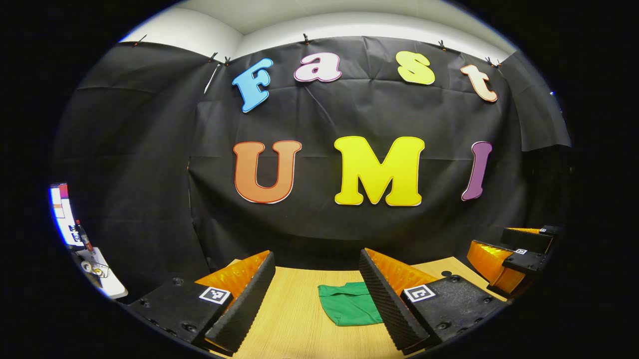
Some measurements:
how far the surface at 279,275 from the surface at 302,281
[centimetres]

9.6

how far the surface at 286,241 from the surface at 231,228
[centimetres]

26.6

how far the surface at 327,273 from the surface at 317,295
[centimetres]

12.4

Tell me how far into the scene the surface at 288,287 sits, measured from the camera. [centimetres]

43.2

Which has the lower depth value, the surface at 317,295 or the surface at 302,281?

surface at 317,295

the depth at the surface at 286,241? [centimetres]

57.1

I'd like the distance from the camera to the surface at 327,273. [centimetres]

51.4

